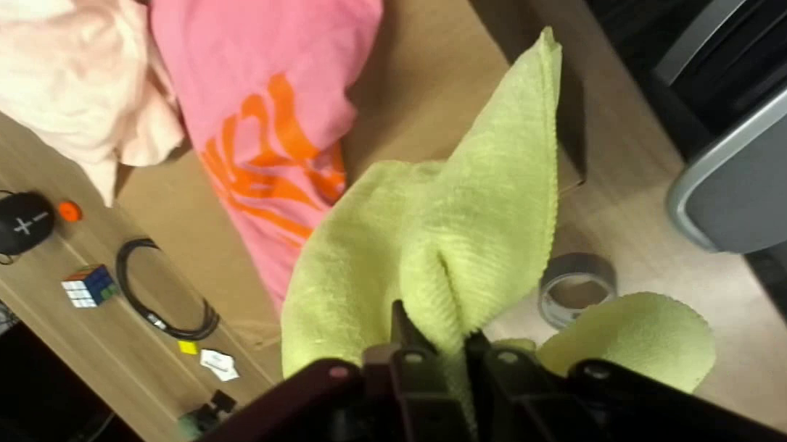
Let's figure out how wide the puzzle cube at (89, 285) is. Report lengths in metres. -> 0.087 m
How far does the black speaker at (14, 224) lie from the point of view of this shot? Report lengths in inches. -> 35.5 in
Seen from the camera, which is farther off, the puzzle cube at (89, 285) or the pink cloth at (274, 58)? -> The puzzle cube
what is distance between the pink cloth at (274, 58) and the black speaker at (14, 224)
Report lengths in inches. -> 29.7 in
